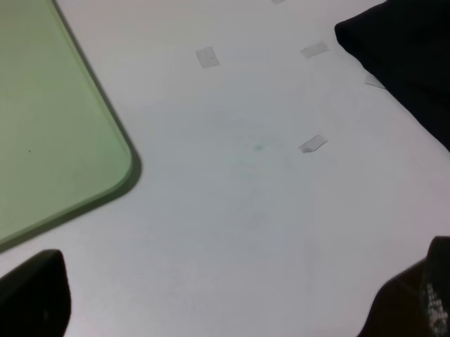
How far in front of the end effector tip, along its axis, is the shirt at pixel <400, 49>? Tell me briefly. 0.369 m from the fingertips.
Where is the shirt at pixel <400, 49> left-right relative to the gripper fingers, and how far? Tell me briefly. Should be 0.181 m right.
